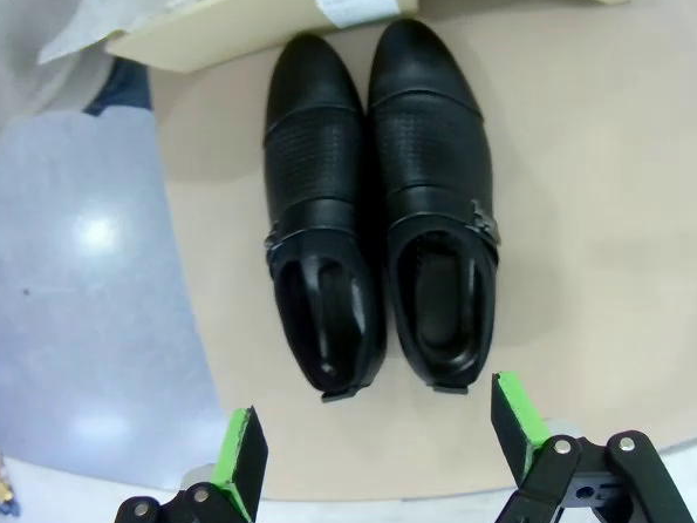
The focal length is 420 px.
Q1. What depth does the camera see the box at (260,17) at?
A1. It's roughly 0.263 m from the lens.

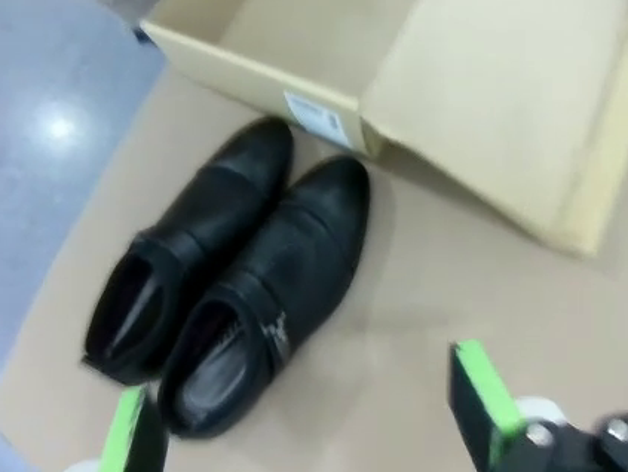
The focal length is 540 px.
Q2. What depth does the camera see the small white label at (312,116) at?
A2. It's roughly 0.435 m from the lens.

